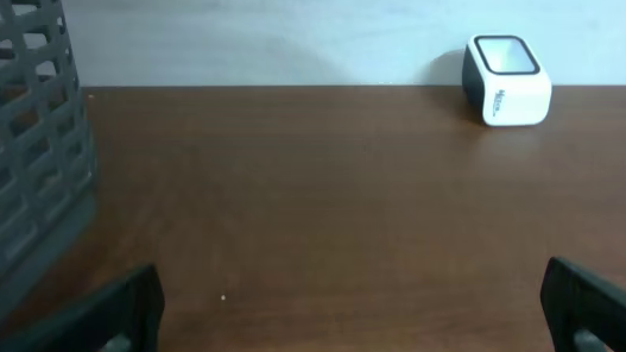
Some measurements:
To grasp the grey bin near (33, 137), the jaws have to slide left.
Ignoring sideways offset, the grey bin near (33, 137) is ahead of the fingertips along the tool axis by 161 millimetres.
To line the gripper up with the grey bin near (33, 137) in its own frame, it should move 216 millimetres left and 36 millimetres down.
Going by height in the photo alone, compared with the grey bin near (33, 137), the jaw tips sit lower.
